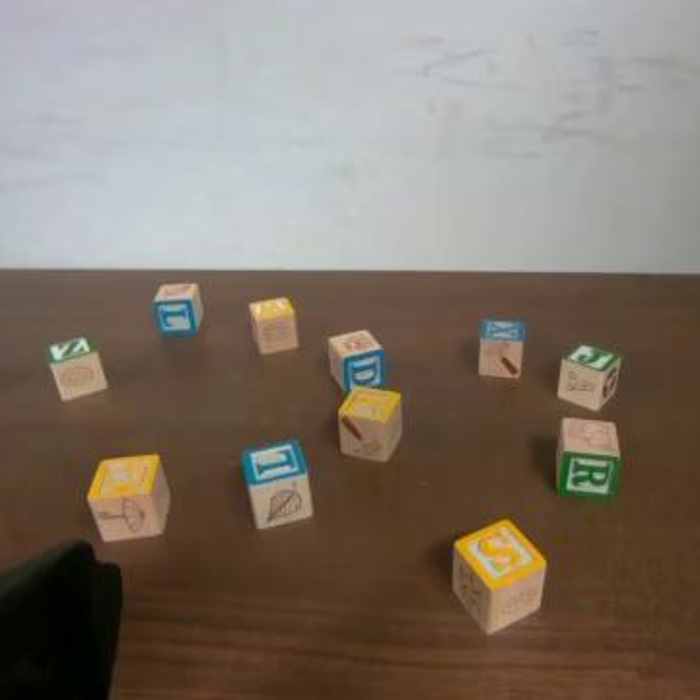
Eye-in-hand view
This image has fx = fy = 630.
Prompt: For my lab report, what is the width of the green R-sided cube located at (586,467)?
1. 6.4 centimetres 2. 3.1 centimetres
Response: 2

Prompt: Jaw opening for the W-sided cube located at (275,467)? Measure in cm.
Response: 2.8 centimetres

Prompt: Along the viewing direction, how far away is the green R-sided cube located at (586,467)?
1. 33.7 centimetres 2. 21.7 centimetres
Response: 1

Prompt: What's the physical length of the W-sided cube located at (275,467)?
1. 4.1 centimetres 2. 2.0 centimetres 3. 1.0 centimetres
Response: 1

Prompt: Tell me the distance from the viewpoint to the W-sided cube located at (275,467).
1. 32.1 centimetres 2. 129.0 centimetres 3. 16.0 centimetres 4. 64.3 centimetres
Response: 1

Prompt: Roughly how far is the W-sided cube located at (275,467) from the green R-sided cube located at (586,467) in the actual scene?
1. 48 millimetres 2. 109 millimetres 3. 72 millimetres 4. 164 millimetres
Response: 4

